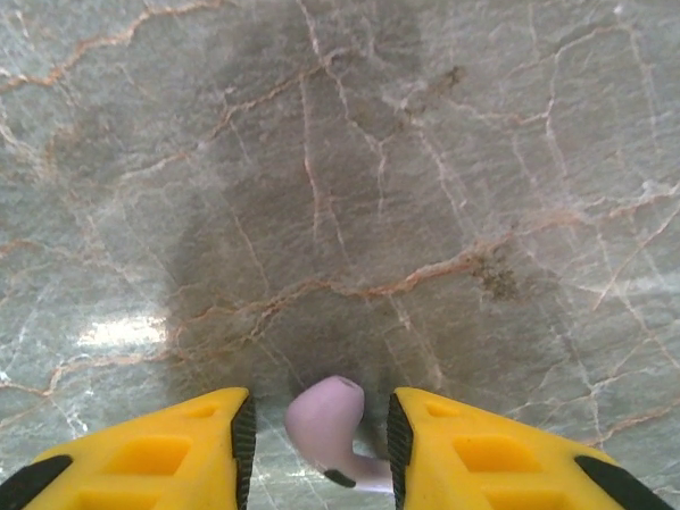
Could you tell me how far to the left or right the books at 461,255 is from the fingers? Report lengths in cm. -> Not in the image
Locate a smooth lilac earbud and estimate the distance from the camera (cm). -> 328,420, 8.4cm
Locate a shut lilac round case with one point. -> Not in this picture
